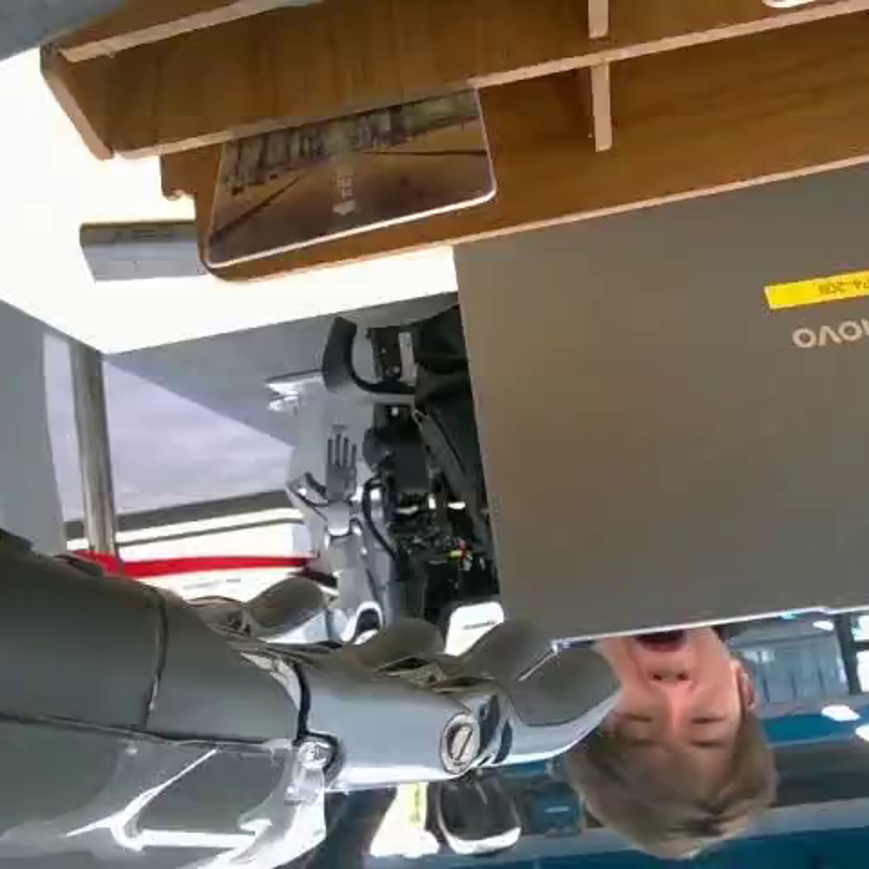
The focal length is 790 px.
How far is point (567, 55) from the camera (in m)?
0.149
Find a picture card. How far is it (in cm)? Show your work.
Pixel: (352, 176)
Endpoints: (210, 208), (488, 141)
Apparent size = √((488 − 210)² + (208 − 141)²) = 286 px
Real size ≈ 5.4 cm
Distance from the camera = focal length × real size / apparent size = 790 × 5.4 / 286 = 14.9 cm
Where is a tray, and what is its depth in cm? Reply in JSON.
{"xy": [734, 107], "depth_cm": 16.9}
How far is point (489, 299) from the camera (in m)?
0.381
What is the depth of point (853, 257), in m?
0.358
